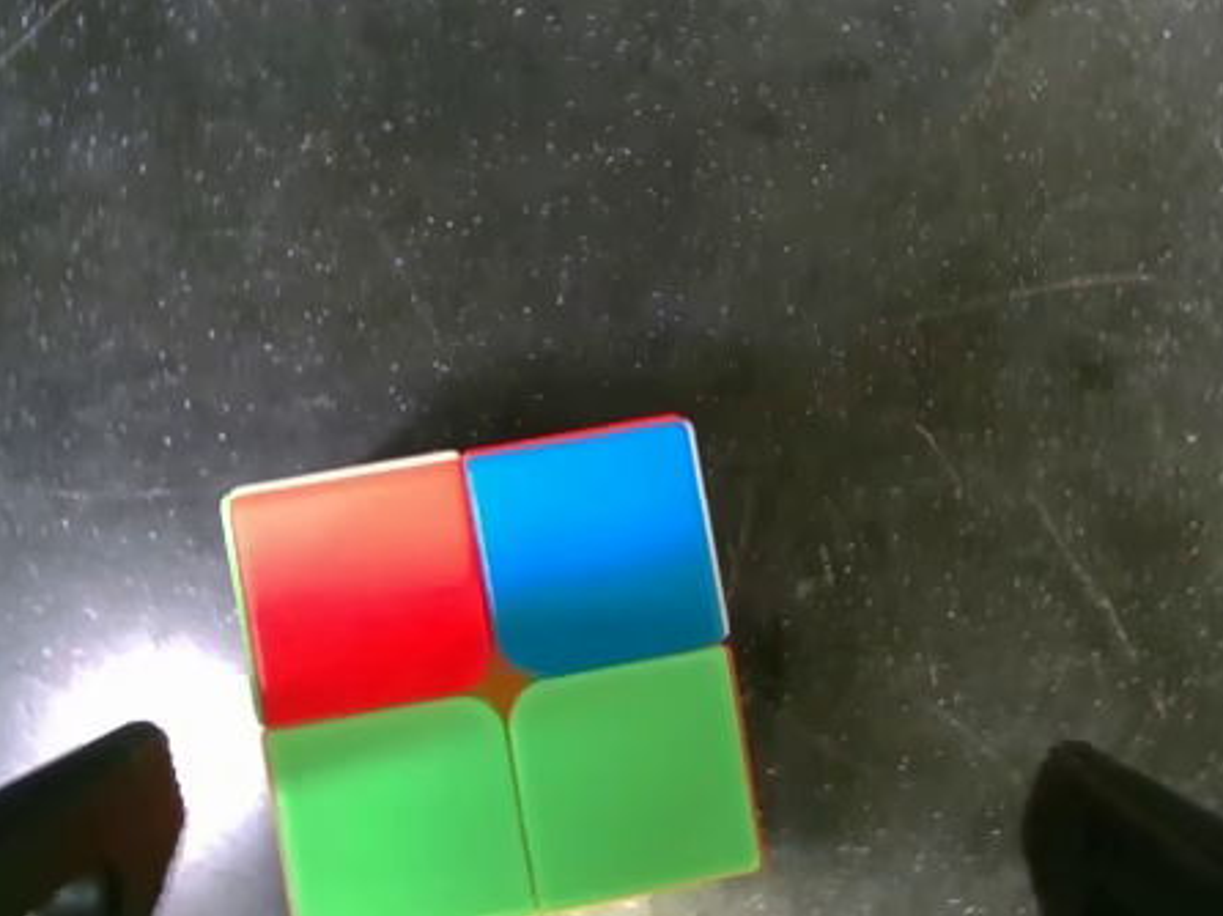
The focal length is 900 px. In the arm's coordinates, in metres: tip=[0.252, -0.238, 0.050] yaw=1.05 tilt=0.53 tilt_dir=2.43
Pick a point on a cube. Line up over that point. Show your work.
Cube: pixel (486, 678)
Going straight down, the gripper lands at: (606, 750)
Offset right in the image ≈ -0.013 m
Offset up in the image ≈ 0.007 m
Image right, in the arm's axes = (cos(yaw), sin(yaw)) = (cos(1.05), sin(1.05)) = (0.498, 0.867)
Image up, in the arm's axes = (-sin(yaw), cos(yaw)) = (-0.867, 0.498)
Move = offset right × image right + offset up × image up = -0.013 × (0.498, 0.867) + 0.007 × (-0.867, 0.498) = (-0.013, -0.008) m
Goal = tip + move = (0.252, -0.238) + (-0.013, -0.008) = (0.239, -0.246) m
Length of the move = √((-0.013)² + (-0.008)²) = 0.015 m
Lined up before the move (within 0.02 m)? 0.015 < 0.02, so yes
